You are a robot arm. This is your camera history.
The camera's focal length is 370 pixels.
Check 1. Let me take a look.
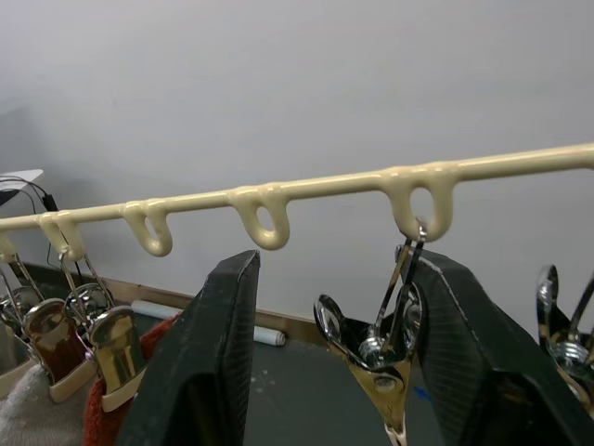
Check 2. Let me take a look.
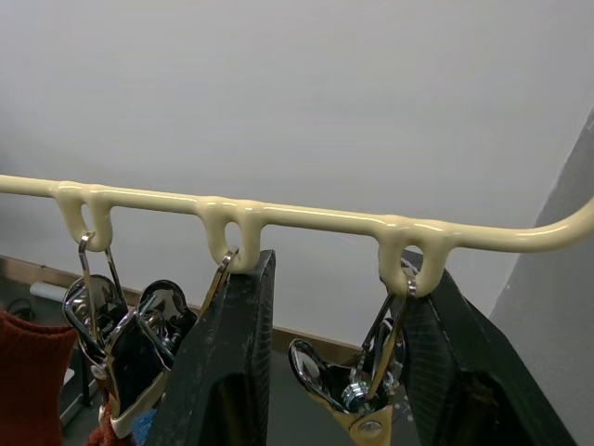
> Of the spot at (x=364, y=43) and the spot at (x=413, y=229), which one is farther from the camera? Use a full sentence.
Given the spot at (x=413, y=229) and the spot at (x=364, y=43), the farther one from the lens is the spot at (x=364, y=43).
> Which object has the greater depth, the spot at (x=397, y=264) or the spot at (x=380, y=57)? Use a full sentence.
In this photo, of the spot at (x=397, y=264) and the spot at (x=380, y=57), the more distant one is the spot at (x=380, y=57).
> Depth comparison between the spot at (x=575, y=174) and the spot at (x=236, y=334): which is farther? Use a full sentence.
As for the spot at (x=575, y=174) and the spot at (x=236, y=334), the farther away is the spot at (x=575, y=174).
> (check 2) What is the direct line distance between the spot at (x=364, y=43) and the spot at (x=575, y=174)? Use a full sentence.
The vector from the spot at (x=364, y=43) to the spot at (x=575, y=174) has a length of 47.2 centimetres.
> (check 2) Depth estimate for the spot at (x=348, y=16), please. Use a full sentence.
The distance from the camera to the spot at (x=348, y=16) comes out to 68.1 centimetres.
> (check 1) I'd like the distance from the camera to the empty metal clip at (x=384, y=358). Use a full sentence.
The distance from the camera to the empty metal clip at (x=384, y=358) comes out to 9.6 centimetres.
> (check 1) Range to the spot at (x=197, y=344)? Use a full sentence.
The spot at (x=197, y=344) has a depth from the camera of 6.3 centimetres.
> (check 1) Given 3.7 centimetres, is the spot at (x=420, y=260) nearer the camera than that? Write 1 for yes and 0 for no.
0
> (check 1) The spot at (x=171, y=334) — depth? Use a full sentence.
The spot at (x=171, y=334) appears at a camera distance of 6.7 centimetres.
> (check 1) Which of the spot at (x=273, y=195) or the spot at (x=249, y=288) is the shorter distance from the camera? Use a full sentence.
Out of the spot at (x=273, y=195) and the spot at (x=249, y=288), closest to the camera is the spot at (x=249, y=288).
